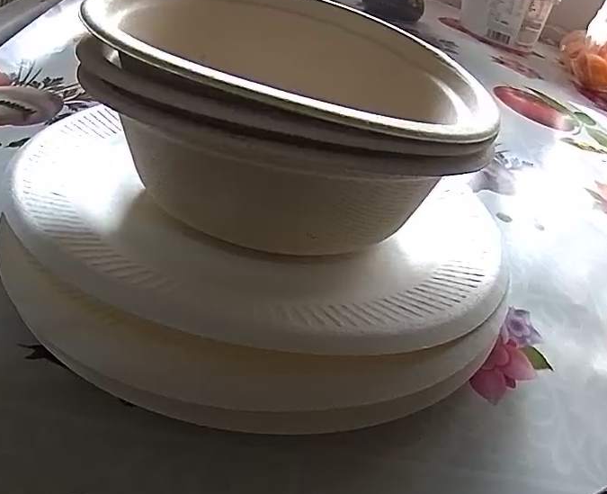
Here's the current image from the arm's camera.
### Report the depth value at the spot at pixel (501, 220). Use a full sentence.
The depth of the spot at pixel (501, 220) is 25.0 cm.

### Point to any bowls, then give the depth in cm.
(287, 114), 11.8 cm

